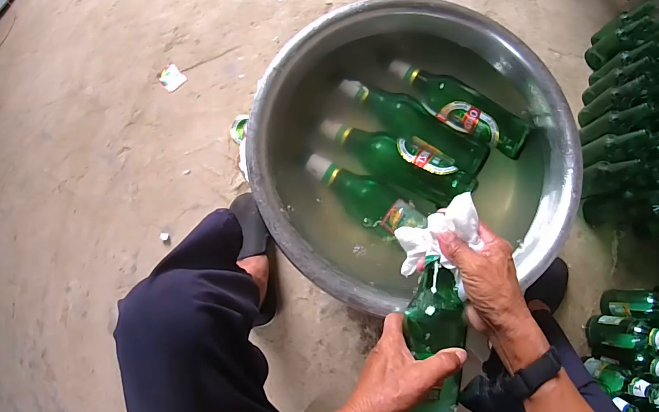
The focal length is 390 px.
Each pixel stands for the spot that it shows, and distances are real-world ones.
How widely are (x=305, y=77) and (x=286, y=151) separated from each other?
0.11 m

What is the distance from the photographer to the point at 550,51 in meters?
0.90

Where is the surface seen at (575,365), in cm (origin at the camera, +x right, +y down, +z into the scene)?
(36.2, 22.9, 46.2)

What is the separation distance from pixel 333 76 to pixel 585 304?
0.76 meters

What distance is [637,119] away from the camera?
63.4 centimetres

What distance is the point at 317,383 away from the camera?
2.365 feet

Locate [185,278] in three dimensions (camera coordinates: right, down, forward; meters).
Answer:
(-0.129, 0.062, 0.331)

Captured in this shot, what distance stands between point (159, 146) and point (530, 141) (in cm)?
72.9

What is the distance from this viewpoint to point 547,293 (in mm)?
723

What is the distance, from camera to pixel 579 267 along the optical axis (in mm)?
777

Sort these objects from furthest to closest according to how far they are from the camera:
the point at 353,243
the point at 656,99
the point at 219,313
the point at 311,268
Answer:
the point at 656,99
the point at 353,243
the point at 311,268
the point at 219,313

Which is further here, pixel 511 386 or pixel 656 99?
pixel 656 99

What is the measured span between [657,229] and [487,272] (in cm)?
86.8

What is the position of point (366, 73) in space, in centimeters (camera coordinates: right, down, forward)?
(5.3, -20.5, 58.2)

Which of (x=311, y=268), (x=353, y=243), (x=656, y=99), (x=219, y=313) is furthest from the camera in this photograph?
(x=656, y=99)

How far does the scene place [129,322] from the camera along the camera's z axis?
291 mm

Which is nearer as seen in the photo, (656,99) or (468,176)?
(468,176)

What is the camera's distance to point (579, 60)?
884mm

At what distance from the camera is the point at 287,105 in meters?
0.53

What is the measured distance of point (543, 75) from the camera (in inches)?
19.91

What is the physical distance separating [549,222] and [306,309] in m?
0.48

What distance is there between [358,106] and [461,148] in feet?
0.53

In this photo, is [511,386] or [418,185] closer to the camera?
[511,386]
